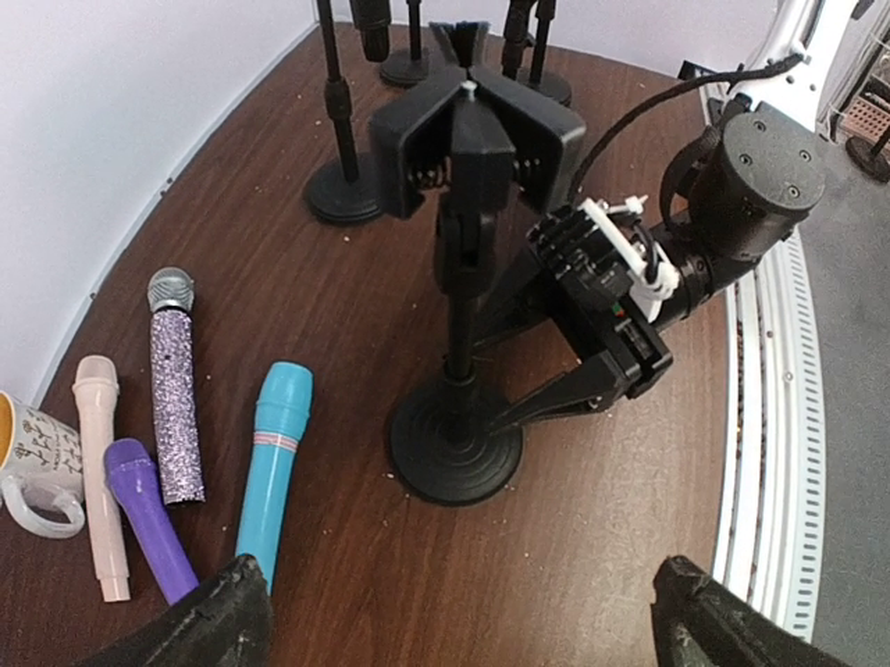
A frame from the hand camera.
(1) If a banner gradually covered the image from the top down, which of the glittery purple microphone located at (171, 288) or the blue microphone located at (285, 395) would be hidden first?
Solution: The glittery purple microphone
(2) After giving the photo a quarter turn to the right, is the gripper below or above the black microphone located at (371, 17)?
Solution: Below
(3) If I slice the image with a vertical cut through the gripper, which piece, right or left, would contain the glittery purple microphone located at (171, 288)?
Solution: Left
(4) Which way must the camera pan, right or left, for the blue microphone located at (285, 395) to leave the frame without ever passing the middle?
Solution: Right
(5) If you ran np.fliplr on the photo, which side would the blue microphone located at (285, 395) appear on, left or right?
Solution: Right
